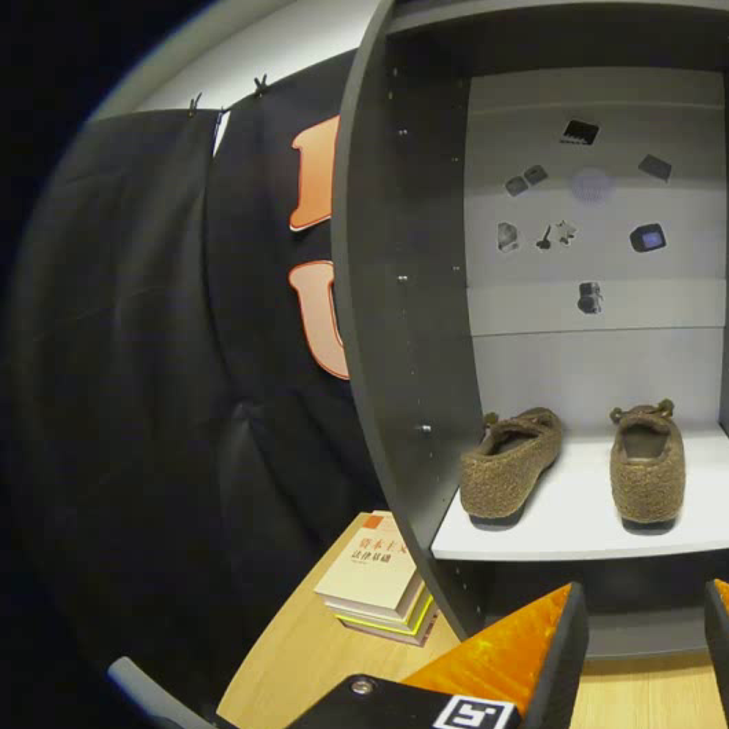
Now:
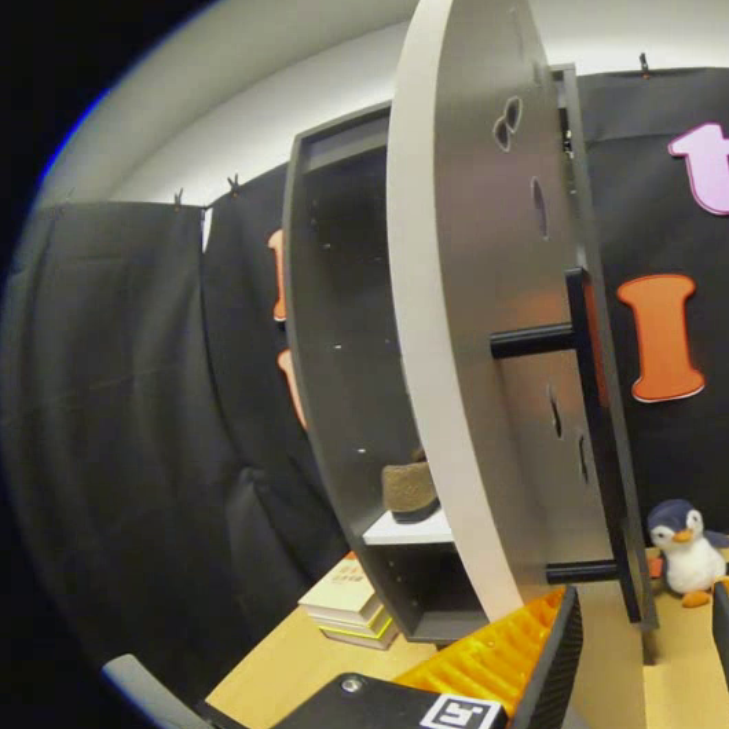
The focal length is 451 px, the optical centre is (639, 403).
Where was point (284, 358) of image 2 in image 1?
[300, 275]
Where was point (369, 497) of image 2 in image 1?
[428, 478]
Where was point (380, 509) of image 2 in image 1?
[445, 500]
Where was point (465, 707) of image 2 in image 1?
on the gripper
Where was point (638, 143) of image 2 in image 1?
out of view
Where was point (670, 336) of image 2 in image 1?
out of view
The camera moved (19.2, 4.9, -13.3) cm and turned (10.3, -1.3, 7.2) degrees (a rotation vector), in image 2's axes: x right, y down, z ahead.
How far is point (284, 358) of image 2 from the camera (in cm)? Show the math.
In image 1: (300, 275)
Lens distortion: too large to triangulate
Depth by eye ~ 89.7 cm
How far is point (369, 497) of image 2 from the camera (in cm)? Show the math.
In image 1: (428, 478)
Lens distortion: too large to triangulate
Depth by eye ~ 54.4 cm
